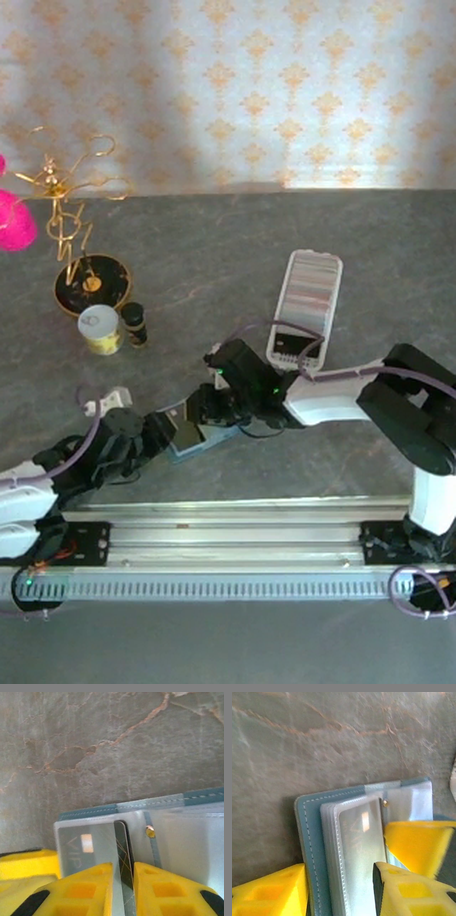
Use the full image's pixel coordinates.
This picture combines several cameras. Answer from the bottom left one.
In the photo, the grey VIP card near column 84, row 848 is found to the left of the gripper.
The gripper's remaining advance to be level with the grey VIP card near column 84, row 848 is 0.022 metres.
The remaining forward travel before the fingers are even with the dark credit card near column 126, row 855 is 0.006 metres.
